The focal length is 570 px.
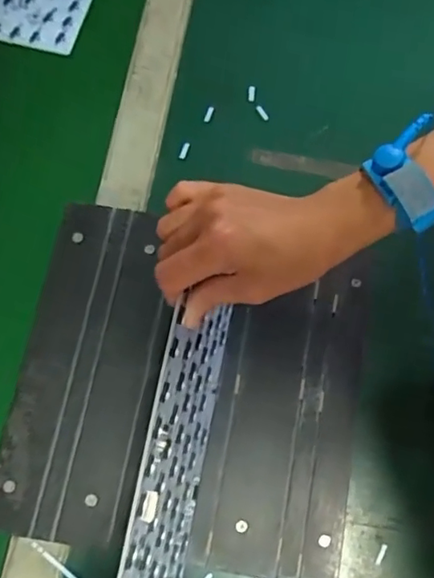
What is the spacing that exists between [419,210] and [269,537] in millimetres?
247

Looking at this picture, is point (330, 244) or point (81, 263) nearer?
point (330, 244)

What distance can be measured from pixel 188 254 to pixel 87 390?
0.19 meters

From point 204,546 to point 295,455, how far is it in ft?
0.28

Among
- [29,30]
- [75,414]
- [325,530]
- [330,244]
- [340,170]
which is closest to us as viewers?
[330,244]

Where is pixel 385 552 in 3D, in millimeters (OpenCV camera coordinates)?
(120, 187, 390)

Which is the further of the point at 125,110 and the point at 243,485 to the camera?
the point at 125,110

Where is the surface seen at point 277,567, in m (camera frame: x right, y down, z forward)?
(0.042, 0.190, 0.380)

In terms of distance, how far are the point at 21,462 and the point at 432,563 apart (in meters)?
0.30

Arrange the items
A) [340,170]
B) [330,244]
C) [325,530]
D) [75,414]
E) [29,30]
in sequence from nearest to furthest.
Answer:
[330,244] → [325,530] → [75,414] → [340,170] → [29,30]

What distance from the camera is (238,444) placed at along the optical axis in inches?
16.05

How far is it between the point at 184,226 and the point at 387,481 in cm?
24.5

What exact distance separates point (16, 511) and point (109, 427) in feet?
0.27

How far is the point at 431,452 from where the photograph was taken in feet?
1.35

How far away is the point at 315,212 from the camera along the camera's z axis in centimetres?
30.6

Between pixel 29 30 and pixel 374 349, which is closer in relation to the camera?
pixel 374 349

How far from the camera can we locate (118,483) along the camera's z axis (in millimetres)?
410

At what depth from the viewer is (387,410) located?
41.6cm

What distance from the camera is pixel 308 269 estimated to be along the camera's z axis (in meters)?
0.31

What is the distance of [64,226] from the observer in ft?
1.50

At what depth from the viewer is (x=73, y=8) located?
556 millimetres

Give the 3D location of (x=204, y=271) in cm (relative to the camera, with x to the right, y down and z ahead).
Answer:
(-0.5, -0.9, 29.6)

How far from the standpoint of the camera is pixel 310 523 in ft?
1.27
